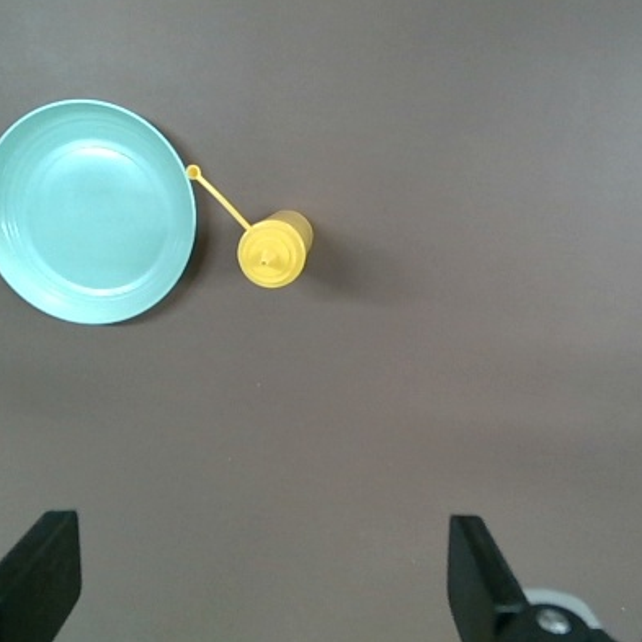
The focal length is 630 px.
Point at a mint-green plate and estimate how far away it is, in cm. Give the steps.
Pixel: (87, 201)
Endpoints: (87, 100), (87, 322)
Span in pixels = 322 - 100 = 222 px
Real span ≈ 19.8 cm
Distance from the camera = focal length · real span / span in pixels = 630 · 19.8 / 222 = 56.2 cm
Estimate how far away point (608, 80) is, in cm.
54.1
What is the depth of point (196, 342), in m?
0.602
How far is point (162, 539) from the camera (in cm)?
64.1
